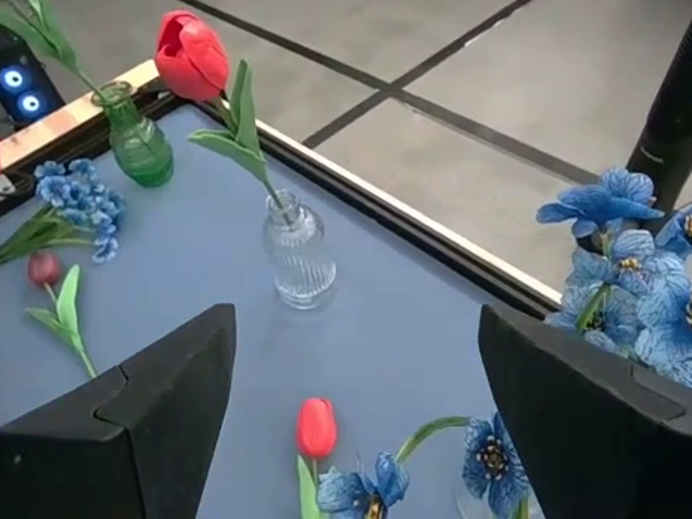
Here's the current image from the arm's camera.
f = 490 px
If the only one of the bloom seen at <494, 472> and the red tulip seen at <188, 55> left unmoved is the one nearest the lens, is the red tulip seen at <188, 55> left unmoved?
no
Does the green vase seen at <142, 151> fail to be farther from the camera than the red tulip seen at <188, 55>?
no
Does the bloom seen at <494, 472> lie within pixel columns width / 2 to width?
yes
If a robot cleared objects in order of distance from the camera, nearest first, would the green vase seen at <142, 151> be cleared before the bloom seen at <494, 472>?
no
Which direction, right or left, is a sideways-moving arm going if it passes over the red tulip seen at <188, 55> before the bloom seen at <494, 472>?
right
